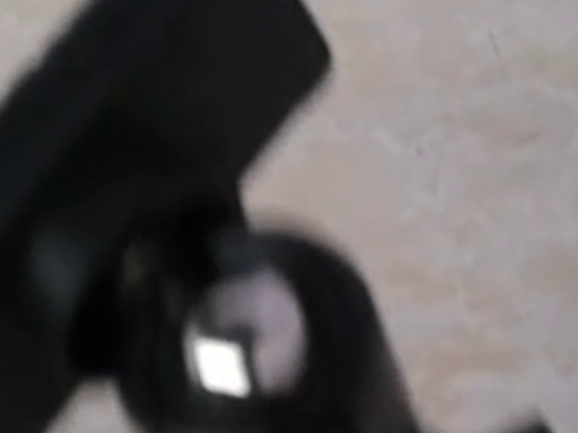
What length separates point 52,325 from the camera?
0.345 ft

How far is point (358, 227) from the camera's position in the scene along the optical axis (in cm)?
36.9

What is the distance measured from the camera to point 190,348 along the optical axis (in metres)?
0.097

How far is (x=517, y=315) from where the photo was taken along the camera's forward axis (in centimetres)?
33.5

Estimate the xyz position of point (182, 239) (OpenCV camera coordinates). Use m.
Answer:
(-0.011, 0.002, 0.103)

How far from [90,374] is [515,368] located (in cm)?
23.4

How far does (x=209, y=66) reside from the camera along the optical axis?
0.108 m

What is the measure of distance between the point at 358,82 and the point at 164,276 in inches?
12.43

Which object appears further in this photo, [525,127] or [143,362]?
[525,127]

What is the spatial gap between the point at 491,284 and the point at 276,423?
0.257 meters

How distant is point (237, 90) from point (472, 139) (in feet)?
0.908

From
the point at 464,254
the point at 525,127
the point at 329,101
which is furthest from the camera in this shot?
the point at 329,101

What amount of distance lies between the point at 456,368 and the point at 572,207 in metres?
0.073

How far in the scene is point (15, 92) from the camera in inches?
3.96

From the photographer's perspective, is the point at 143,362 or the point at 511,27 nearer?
the point at 143,362

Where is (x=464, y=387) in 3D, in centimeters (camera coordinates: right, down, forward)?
(5.6, 5.4, 32.4)

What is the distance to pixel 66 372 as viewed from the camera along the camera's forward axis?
113 millimetres

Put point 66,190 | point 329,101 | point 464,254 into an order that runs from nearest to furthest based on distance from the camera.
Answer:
point 66,190 → point 464,254 → point 329,101

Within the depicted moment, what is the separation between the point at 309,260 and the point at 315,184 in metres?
0.283

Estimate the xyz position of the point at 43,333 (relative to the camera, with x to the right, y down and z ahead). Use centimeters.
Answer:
(-2.6, 1.2, 10.8)

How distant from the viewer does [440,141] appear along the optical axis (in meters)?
0.383

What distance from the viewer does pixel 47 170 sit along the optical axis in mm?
98

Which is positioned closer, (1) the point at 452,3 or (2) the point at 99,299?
(2) the point at 99,299
